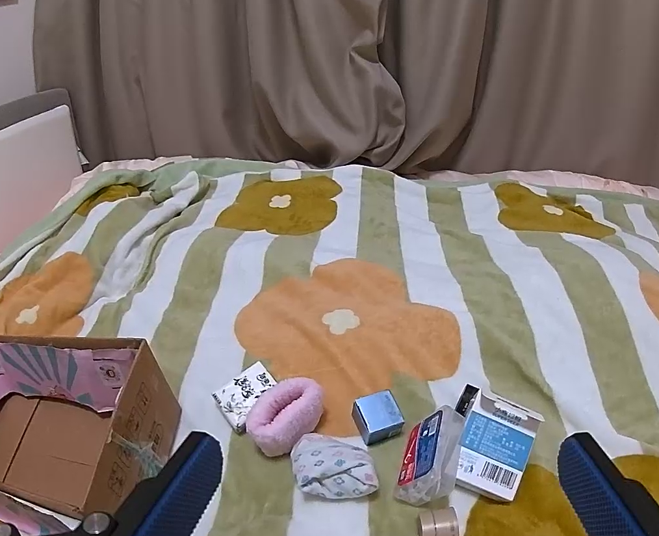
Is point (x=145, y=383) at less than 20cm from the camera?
no
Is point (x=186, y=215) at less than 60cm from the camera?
no
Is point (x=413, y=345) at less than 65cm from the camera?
yes
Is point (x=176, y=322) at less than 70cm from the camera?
yes
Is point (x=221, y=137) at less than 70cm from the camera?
no
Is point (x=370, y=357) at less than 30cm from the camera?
no
